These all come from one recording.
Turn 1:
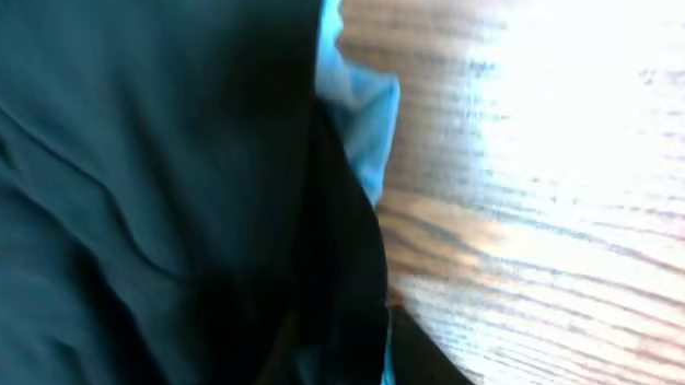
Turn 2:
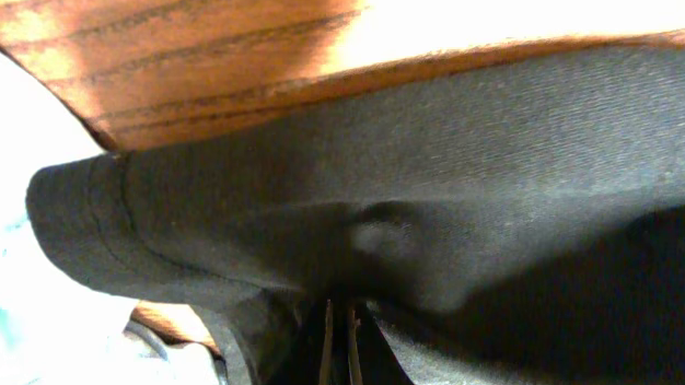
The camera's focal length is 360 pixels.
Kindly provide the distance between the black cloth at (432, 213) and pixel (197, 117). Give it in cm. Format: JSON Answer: {"answer_cm": 6.4}
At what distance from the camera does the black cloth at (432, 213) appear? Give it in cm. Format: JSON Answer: {"answer_cm": 8.9}
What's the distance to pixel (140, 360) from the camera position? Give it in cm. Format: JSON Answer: {"answer_cm": 14.6}
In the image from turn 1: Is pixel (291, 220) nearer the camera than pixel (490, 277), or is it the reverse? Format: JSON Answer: {"answer": "pixel (291, 220)"}
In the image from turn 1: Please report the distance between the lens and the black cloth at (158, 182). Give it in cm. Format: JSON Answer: {"answer_cm": 7.4}
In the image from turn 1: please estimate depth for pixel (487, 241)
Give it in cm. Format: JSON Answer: {"answer_cm": 10.7}
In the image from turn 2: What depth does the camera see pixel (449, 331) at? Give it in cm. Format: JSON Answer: {"answer_cm": 10.9}
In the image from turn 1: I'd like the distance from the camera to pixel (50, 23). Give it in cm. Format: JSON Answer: {"answer_cm": 6.7}
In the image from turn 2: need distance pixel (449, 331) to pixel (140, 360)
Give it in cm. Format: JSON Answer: {"answer_cm": 12.5}
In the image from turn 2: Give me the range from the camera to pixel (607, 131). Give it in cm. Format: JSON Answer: {"answer_cm": 7.2}
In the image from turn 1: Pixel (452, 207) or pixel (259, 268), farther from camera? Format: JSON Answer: {"answer": "pixel (452, 207)"}
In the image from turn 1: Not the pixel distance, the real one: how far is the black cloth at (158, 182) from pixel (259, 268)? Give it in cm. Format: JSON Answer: {"answer_cm": 2.9}
